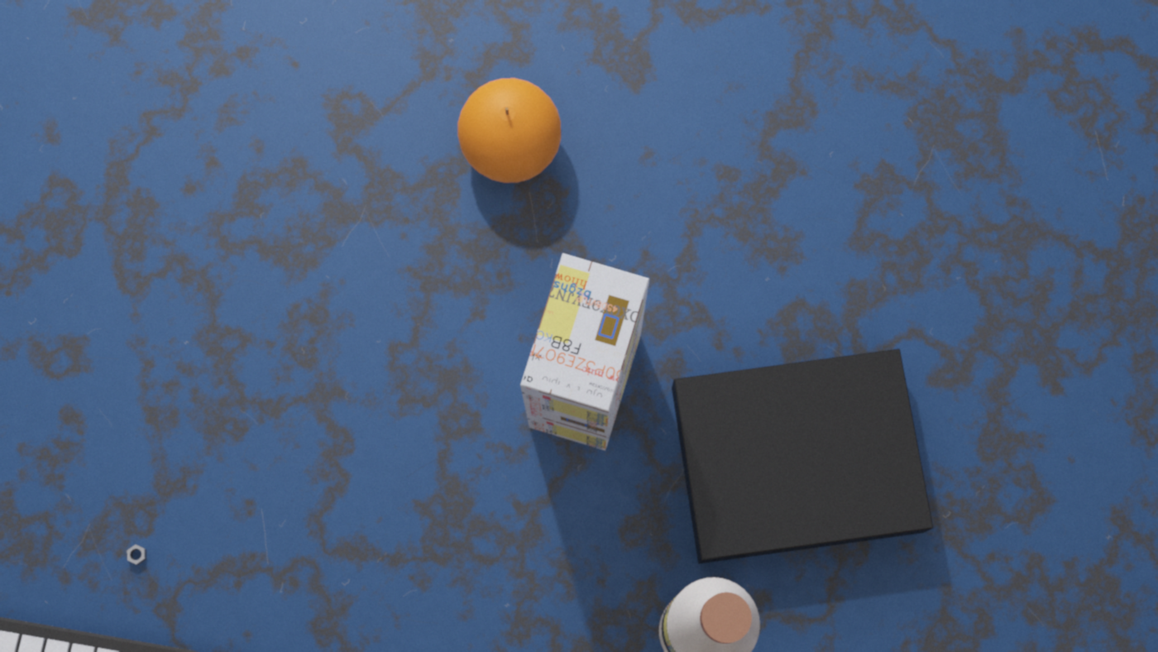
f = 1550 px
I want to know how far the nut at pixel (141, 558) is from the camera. 116.3 centimeters.
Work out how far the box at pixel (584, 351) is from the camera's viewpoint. 102.8 centimeters.
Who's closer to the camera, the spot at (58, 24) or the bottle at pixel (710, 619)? The bottle at pixel (710, 619).
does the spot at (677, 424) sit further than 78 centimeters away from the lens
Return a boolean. True
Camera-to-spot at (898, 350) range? 116.6 centimeters.
